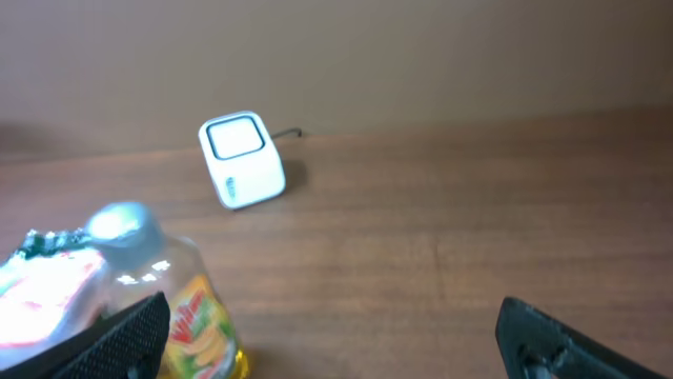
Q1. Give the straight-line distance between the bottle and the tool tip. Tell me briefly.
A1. Measured from the fingertips, the bottle is 0.13 meters away.

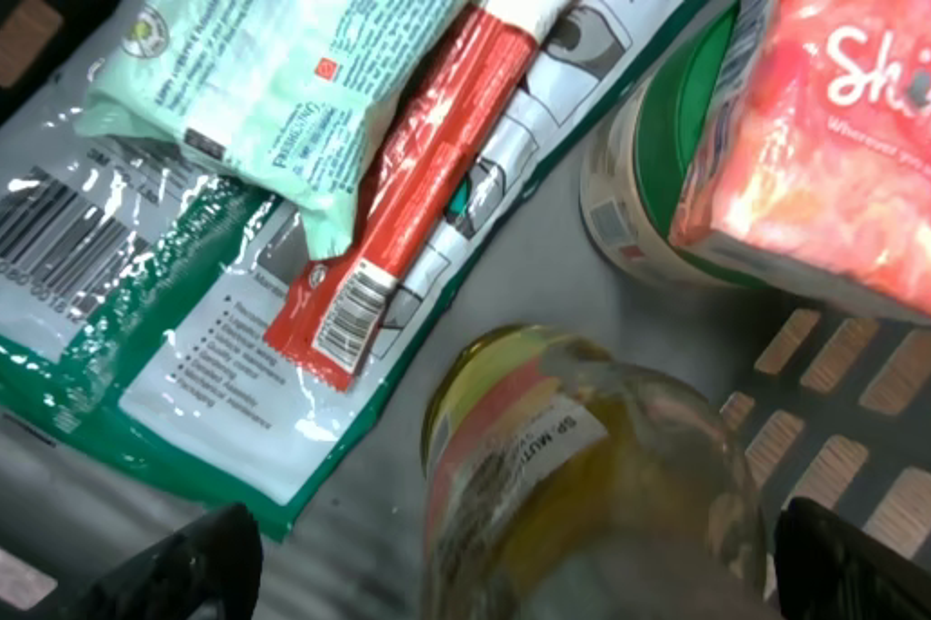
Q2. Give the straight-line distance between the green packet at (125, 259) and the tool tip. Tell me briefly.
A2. Measured from the fingertips, the green packet at (125, 259) is 0.15 meters away.

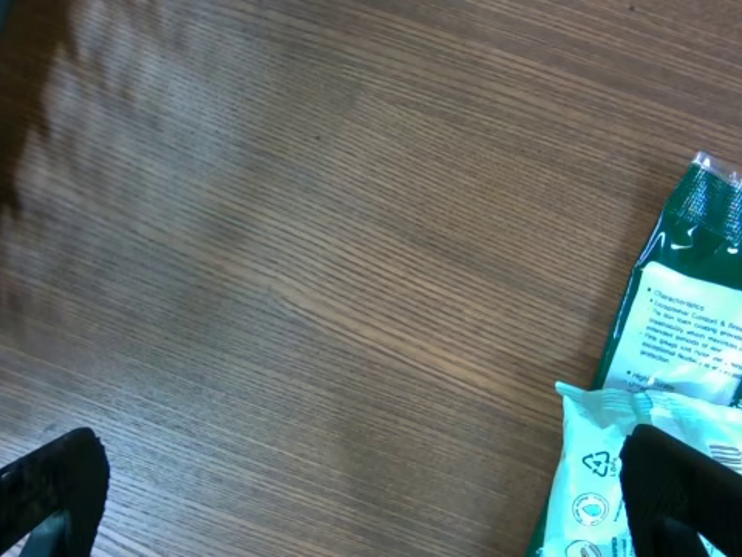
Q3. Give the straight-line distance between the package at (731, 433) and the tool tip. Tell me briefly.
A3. Measured from the fingertips, the package at (731, 433) is 0.17 meters away.

